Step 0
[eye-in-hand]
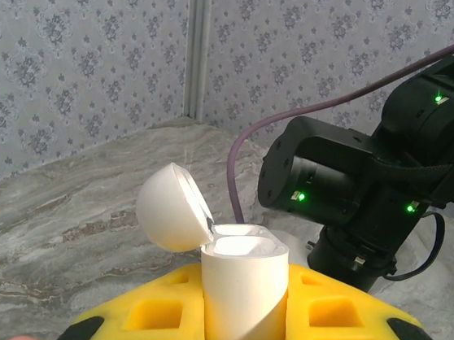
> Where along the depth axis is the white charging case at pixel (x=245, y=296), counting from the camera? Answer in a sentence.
It's about 69 mm away.
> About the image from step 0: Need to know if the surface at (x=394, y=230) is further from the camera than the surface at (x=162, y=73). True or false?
False.
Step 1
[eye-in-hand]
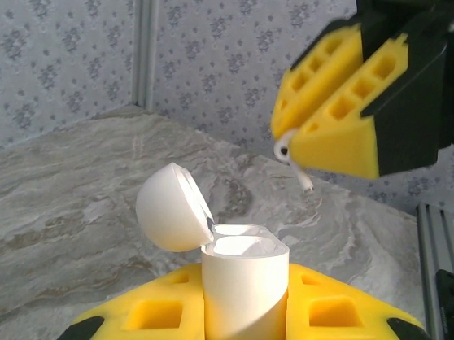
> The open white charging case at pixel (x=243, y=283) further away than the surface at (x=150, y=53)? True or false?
False.
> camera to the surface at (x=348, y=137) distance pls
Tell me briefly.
Roughly 126 mm from the viewpoint.
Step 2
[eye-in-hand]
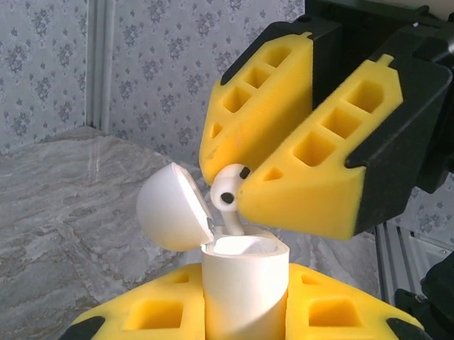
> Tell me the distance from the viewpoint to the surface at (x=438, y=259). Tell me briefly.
Around 606 mm.
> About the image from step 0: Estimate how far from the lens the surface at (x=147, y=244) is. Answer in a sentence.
I'd estimate 454 mm.
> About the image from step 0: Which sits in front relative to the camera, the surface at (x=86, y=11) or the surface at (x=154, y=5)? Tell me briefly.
The surface at (x=86, y=11), I think.
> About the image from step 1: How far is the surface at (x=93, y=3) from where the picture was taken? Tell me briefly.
647 mm or so.
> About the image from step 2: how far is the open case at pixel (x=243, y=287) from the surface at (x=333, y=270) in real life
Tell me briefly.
Close to 499 mm.
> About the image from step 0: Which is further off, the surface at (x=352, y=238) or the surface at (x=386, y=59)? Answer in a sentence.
It's the surface at (x=386, y=59).
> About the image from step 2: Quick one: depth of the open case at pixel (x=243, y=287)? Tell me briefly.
69 mm from the camera.
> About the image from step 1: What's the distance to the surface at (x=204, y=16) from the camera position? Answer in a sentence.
I'd estimate 719 mm.
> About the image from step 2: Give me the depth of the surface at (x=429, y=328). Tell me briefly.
Roughly 382 mm.
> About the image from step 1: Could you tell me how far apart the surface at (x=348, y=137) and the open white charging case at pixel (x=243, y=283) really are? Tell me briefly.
Somewhere around 82 mm.
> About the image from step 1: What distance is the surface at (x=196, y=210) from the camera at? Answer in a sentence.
I'd say 70 mm.
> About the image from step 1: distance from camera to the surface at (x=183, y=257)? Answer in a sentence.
The surface at (x=183, y=257) sits about 429 mm away.
